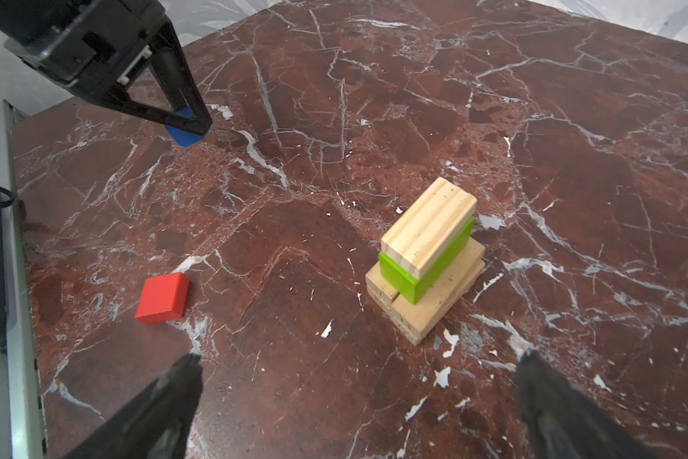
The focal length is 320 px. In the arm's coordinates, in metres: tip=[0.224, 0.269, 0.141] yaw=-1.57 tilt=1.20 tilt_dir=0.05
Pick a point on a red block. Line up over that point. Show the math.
Red block: at (162, 304)
Spot straight below the gripper: (377, 430)
Offset right in the picture ≈ -0.160 m
Offset up in the picture ≈ 0.075 m
Picture right, in the arm's axes = (cos(yaw), sin(yaw)) = (cos(-1.57), sin(-1.57)) = (0.001, -1.000)
Picture up, in the arm's axes = (-sin(yaw), cos(yaw)) = (1.000, 0.001)
Move = offset right · picture right + offset up · picture up = -0.160 · (0.001, -1.000) + 0.075 · (1.000, 0.001) = (0.075, 0.160) m
Goal = tip + move = (0.224, 0.269) + (0.075, 0.160) = (0.299, 0.429) m
Length of the move = √(0.075² + 0.160²) = 0.177 m
Lined up to begin with (within 0.02 m)? 0.177 ≥ 0.02, so no
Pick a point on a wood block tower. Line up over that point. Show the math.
Wood block tower: at (428, 267)
Spot straight below the gripper: (377, 430)
Offset right in the picture ≈ 0.037 m
Offset up in the picture ≈ 0.066 m
Picture right, in the arm's axes = (cos(yaw), sin(yaw)) = (cos(-1.57), sin(-1.57)) = (0.001, -1.000)
Picture up, in the arm's axes = (-sin(yaw), cos(yaw)) = (1.000, 0.001)
Move = offset right · picture right + offset up · picture up = 0.037 · (0.001, -1.000) + 0.066 · (1.000, 0.001) = (0.066, -0.037) m
Goal = tip + move = (0.224, 0.269) + (0.066, -0.037) = (0.290, 0.232) m
Length of the move = √(0.066² + (-0.037)²) = 0.076 m
Lined up to begin with (within 0.02 m)? 0.076 ≥ 0.02, so no
